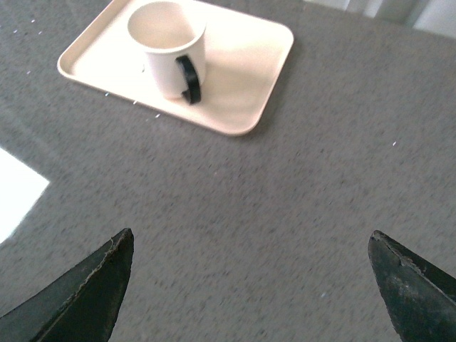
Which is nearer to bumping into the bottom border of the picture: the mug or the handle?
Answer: the handle
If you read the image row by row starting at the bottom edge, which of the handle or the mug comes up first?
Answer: the handle
